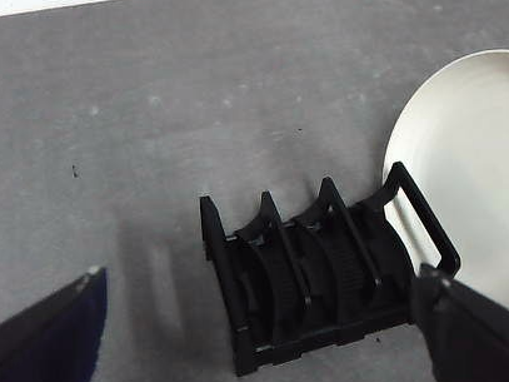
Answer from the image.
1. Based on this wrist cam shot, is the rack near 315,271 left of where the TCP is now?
No
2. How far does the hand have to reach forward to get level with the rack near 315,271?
31.1 centimetres ahead.
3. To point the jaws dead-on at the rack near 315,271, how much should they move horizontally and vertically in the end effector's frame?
You'd move 4.6 centimetres right and 18.0 centimetres down.
